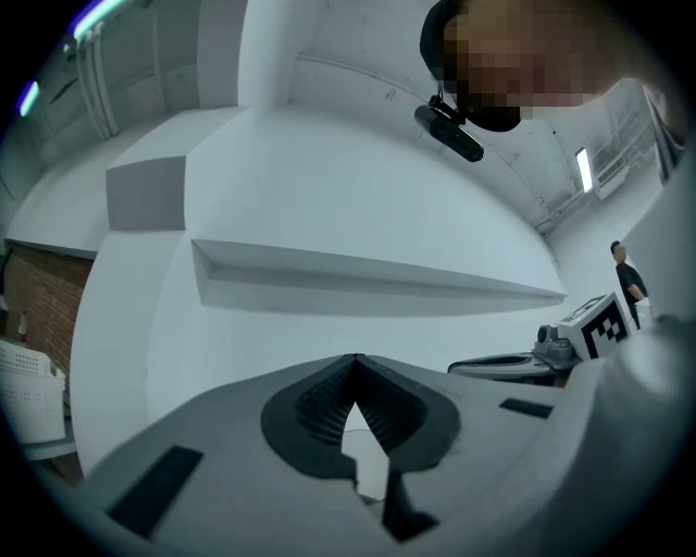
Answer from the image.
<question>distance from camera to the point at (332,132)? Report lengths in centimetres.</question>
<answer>Its depth is about 86.7cm.</answer>
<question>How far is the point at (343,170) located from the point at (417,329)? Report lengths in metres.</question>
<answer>It's about 0.766m.</answer>
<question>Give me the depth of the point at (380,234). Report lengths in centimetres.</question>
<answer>Roughly 55.6cm from the viewpoint.</answer>
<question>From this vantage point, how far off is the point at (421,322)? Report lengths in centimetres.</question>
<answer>Depth: 64.5cm.</answer>
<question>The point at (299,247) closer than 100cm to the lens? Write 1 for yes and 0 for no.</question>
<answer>1</answer>
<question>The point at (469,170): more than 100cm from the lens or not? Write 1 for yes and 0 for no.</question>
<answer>1</answer>
